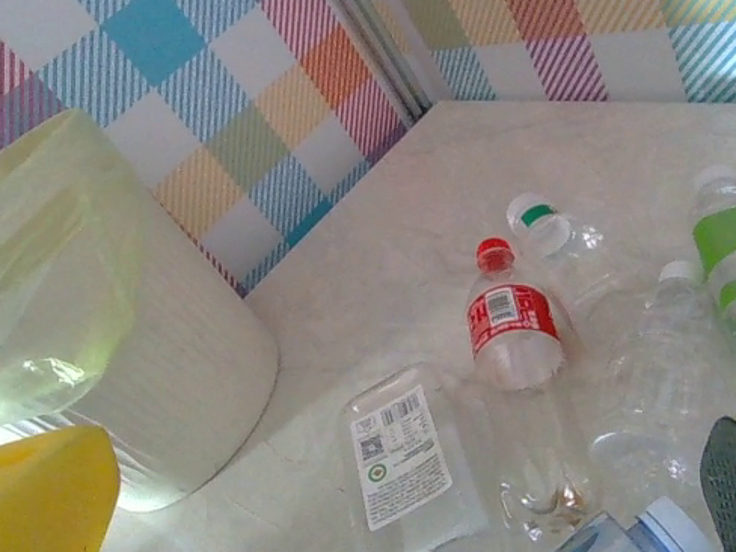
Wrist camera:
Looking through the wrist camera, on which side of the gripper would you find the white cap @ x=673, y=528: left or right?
right
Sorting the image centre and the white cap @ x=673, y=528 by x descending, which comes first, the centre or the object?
the object
